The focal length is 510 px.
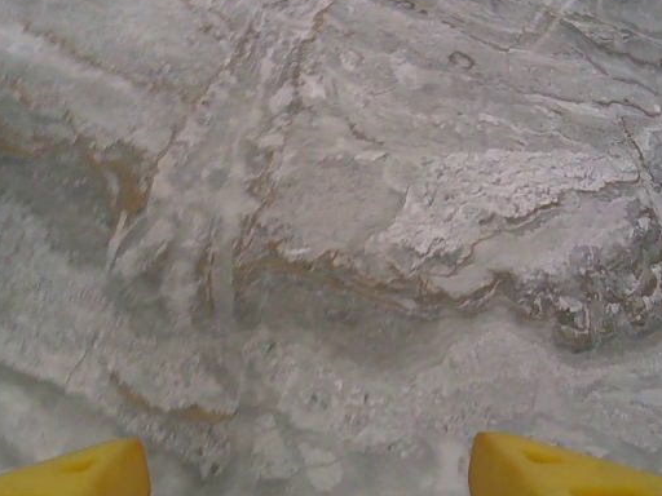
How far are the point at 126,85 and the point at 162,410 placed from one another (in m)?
0.13

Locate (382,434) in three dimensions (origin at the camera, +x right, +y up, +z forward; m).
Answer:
(0.017, -0.063, 0.170)

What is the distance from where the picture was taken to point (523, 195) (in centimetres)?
23.7

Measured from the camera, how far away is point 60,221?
166 mm

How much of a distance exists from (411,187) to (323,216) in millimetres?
44

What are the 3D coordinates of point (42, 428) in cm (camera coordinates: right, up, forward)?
(-8.4, -5.2, 13.9)

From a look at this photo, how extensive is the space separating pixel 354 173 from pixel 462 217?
0.05 m

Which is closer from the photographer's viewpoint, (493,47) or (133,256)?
(133,256)

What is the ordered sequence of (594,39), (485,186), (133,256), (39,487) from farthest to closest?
(594,39) → (485,186) → (133,256) → (39,487)

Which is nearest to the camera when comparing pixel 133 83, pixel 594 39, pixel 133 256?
pixel 133 256

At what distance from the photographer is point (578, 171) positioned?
10.04 inches

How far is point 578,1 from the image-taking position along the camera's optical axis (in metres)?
0.32

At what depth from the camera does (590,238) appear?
9.39 inches

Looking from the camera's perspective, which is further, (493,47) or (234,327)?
(493,47)

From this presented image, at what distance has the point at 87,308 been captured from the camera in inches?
6.19

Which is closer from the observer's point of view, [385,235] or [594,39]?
[385,235]

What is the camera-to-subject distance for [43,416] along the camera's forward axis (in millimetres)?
141

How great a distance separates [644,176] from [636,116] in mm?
41

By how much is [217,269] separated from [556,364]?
13.8 cm

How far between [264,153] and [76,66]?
0.08 meters

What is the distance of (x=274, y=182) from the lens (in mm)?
199

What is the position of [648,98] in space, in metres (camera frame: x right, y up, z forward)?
(0.181, 0.085, 0.299)

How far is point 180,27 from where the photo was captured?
0.712 ft
